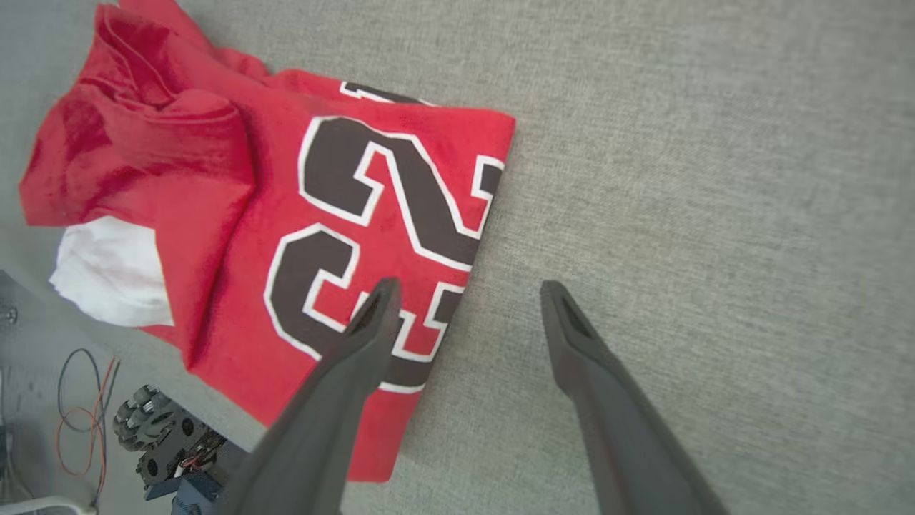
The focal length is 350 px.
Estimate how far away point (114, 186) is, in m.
0.156
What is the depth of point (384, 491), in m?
0.161
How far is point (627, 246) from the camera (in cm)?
12.0
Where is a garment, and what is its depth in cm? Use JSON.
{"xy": [309, 188], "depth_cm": 12.0}
